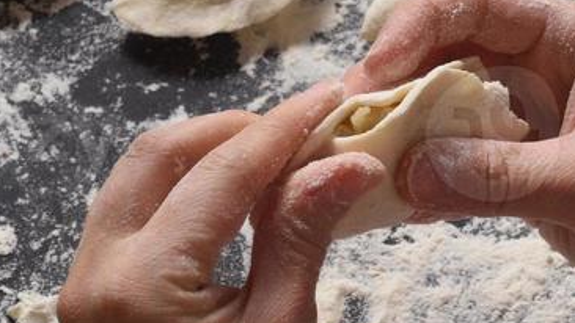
- Before the grasp: does the uncooked vareniki @ (410, 126) fit within a 3 inches grip aperture?
- Yes
